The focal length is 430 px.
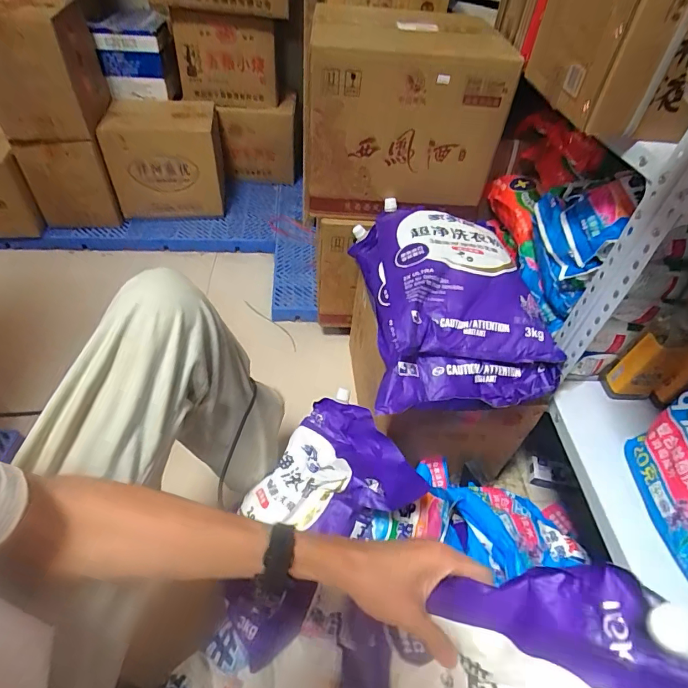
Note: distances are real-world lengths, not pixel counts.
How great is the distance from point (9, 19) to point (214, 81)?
0.528m

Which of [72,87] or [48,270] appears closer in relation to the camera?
[72,87]

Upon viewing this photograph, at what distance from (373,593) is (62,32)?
1.403m

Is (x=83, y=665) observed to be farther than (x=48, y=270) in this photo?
No

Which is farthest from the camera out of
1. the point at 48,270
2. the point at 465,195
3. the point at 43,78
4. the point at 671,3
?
the point at 48,270

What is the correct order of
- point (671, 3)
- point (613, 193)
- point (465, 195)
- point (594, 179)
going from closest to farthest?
point (671, 3) → point (613, 193) → point (594, 179) → point (465, 195)

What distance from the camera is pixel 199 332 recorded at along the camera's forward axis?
1.595 feet

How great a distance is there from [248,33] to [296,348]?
0.925 meters

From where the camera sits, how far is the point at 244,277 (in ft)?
4.387

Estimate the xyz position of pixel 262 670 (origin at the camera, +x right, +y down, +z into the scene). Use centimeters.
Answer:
(-11.3, 45.0, 59.3)

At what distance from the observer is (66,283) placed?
1.370 m

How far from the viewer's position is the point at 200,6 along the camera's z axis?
120.8 centimetres

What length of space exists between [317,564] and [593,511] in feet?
1.503

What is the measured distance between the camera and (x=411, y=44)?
2.453 ft

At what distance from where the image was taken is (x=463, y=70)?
2.403 ft

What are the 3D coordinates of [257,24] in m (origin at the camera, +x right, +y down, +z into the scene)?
(-0.247, -0.913, 1.227)

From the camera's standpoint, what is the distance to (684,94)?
52.0 cm

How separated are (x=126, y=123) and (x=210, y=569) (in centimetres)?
137.3

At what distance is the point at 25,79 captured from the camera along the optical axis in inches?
42.64

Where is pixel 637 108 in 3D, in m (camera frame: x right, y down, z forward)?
(0.384, -0.307, 0.561)

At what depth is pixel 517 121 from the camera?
2.864ft

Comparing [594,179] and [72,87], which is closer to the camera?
[594,179]

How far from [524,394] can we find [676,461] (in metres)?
0.207
